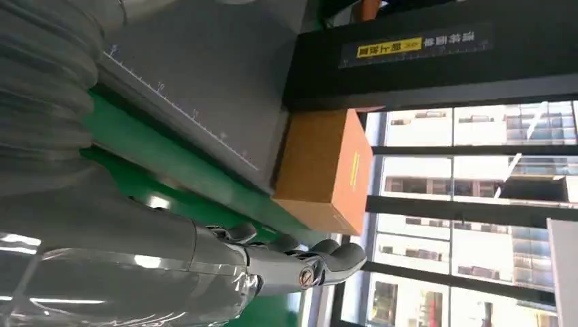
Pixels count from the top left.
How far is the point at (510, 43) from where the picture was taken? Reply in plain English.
Roughly 36.5 cm.
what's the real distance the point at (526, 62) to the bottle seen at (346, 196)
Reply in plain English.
I can't answer that: there isn't a bottle in the photo.
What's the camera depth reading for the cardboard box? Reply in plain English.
It's about 48.6 cm away.
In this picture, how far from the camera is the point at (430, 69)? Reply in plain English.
Close to 40.1 cm.
